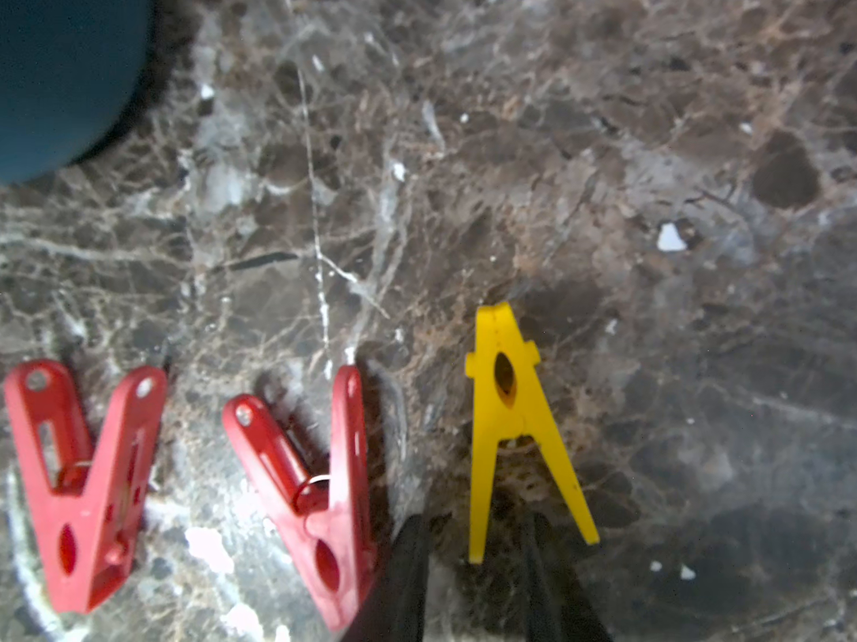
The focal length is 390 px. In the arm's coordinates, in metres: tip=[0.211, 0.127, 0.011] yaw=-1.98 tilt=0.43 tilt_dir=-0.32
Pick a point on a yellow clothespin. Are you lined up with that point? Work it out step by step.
Yellow clothespin: at (515, 417)
Going straight down, the gripper lands at: (474, 527)
Offset right in the image: about 0.009 m
Offset up in the image: about 0.028 m
Image right, in the arm's axes = (cos(yaw), sin(yaw)) = (cos(-1.98), sin(-1.98)) = (-0.398, -0.917)
Image up, in the arm's axes = (-sin(yaw), cos(yaw)) = (0.917, -0.398)
Move = offset right * image right + offset up * image up = 0.009 * (-0.398, -0.917) + 0.028 * (0.917, -0.398) = (0.022, -0.019) m
Goal = tip + move = (0.211, 0.127) + (0.022, -0.019) = (0.233, 0.108) m
Length of the move = sqrt(0.022^2 + (-0.019)^2) = 0.029 m
Lined up (within 0.02 m)? 0.029 >= 0.02, so no
